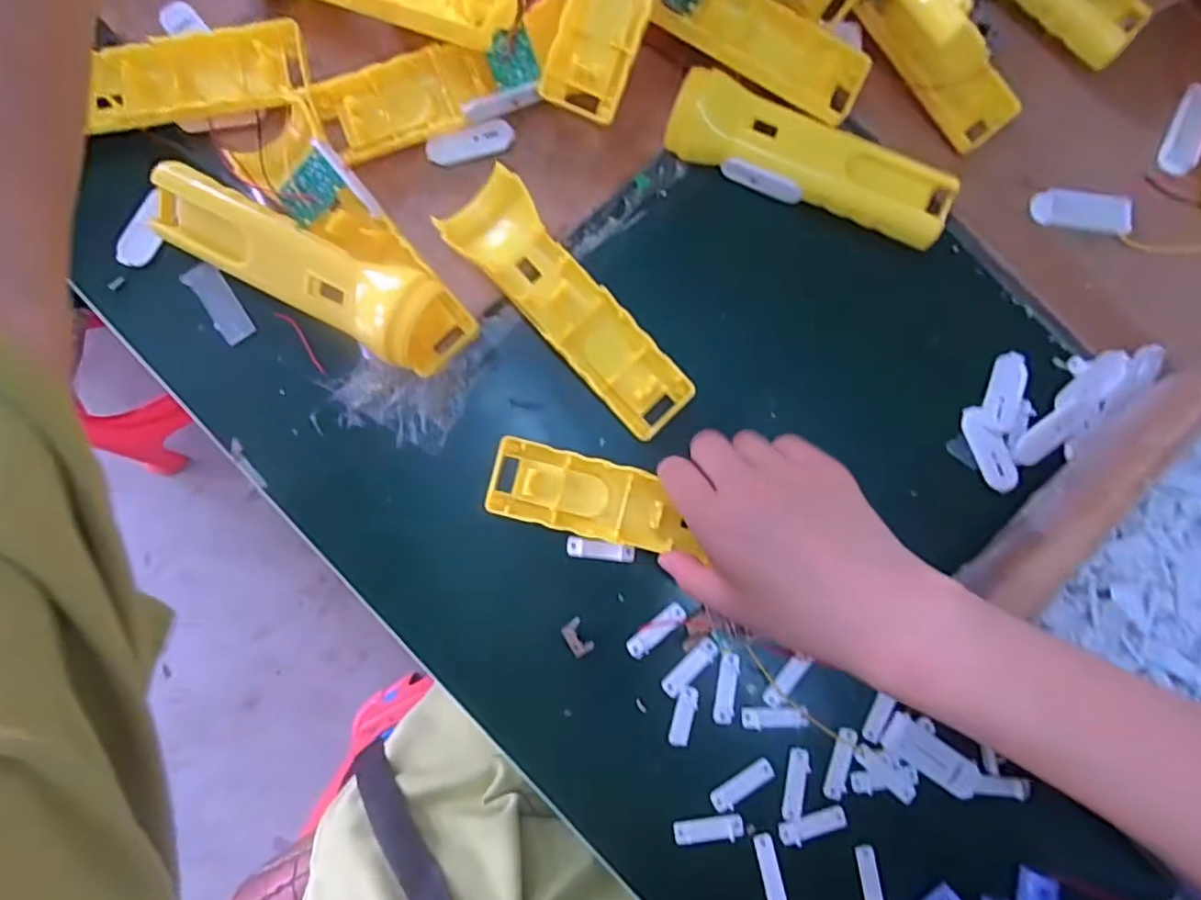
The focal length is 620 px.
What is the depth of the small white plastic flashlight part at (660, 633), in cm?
34.3
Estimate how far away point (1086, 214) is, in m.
0.363
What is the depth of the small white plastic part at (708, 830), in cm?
33.4
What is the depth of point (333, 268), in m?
0.308
